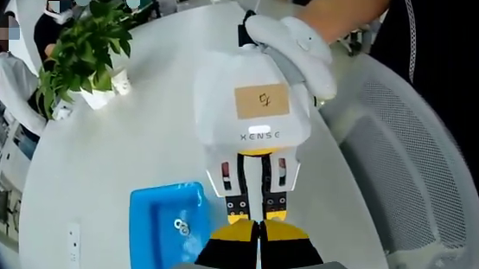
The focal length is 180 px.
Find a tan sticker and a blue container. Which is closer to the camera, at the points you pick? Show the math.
Tan sticker: pixel (257, 100), depth: about 8.6 cm
Blue container: pixel (159, 247), depth: about 21.5 cm
Depths: 8.6 < 21.5
Closer: tan sticker
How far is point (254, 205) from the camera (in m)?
0.265
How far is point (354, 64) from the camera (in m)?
0.295
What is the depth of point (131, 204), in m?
0.210
